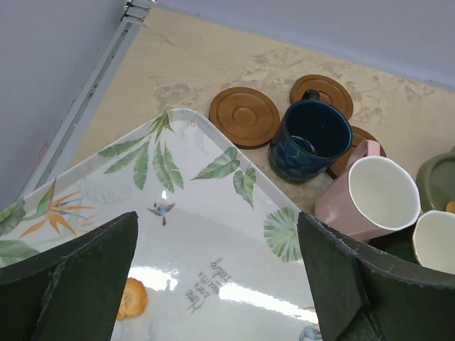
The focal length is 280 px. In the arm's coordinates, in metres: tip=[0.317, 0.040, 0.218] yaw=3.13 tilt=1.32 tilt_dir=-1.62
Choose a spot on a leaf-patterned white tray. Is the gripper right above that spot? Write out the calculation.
Leaf-patterned white tray: at (218, 266)
Where the gripper would land: (197, 270)
Error right in the picture ≈ 0.025 m
Error up in the picture ≈ 0.005 m
Picture right, in the arm's axes = (cos(yaw), sin(yaw)) = (cos(3.13), sin(3.13)) = (-1.000, 0.012)
Picture up, in the arm's axes = (-sin(yaw), cos(yaw)) = (-0.012, -1.000)
Move = error right × picture right + error up × picture up = 0.025 × (-1.000, 0.012) + 0.005 × (-0.012, -1.000) = (-0.025, -0.005) m
Target = tip + move = (0.317, 0.040) + (-0.025, -0.005) = (0.292, 0.035) m
Distance to move = √((-0.025)² + (-0.005)²) = 0.025 m
Lined up (within 0.02 m)? 0.025 ≥ 0.02, so no
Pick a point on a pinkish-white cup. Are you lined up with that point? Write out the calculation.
Pinkish-white cup: at (372, 202)
Where the gripper would land: (197, 270)
Error right in the picture ≈ 0.197 m
Error up in the picture ≈ 0.071 m
Picture right, in the arm's axes = (cos(yaw), sin(yaw)) = (cos(3.13), sin(3.13)) = (-1.000, 0.012)
Picture up, in the arm's axes = (-sin(yaw), cos(yaw)) = (-0.012, -1.000)
Move = error right × picture right + error up × picture up = 0.197 × (-1.000, 0.012) + 0.071 × (-0.012, -1.000) = (-0.198, -0.069) m
Target = tip + move = (0.317, 0.040) + (-0.198, -0.069) = (0.119, -0.029) m
Distance to move = √((-0.198)² + (-0.069)²) = 0.210 m
Lined up (within 0.02 m)? 0.210 ≥ 0.02, so no
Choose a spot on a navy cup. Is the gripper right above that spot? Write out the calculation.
Navy cup: at (313, 135)
Where the gripper would land: (197, 270)
Error right in the picture ≈ 0.154 m
Error up in the picture ≈ 0.183 m
Picture right, in the arm's axes = (cos(yaw), sin(yaw)) = (cos(3.13), sin(3.13)) = (-1.000, 0.012)
Picture up, in the arm's axes = (-sin(yaw), cos(yaw)) = (-0.012, -1.000)
Move = error right × picture right + error up × picture up = 0.154 × (-1.000, 0.012) + 0.183 × (-0.012, -1.000) = (-0.156, -0.181) m
Target = tip + move = (0.317, 0.040) + (-0.156, -0.181) = (0.161, -0.141) m
Distance to move = √((-0.156)² + (-0.181)²) = 0.239 m
Lined up (within 0.02 m)? 0.239 ≥ 0.02, so no
